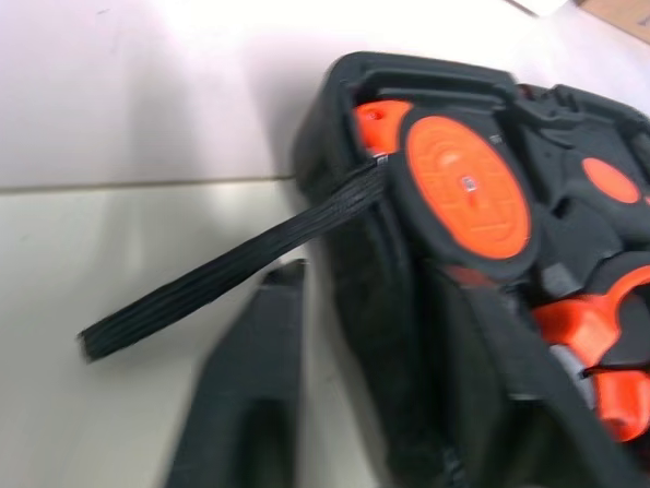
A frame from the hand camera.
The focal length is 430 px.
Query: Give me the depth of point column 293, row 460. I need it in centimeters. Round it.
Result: 6 cm.
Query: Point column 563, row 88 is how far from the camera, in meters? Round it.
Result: 0.16 m.
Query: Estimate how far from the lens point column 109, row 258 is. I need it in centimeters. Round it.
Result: 10 cm.
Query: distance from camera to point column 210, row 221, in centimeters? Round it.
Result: 12 cm.
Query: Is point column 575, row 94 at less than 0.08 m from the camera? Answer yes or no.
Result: No.
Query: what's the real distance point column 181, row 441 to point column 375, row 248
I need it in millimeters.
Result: 60 mm.
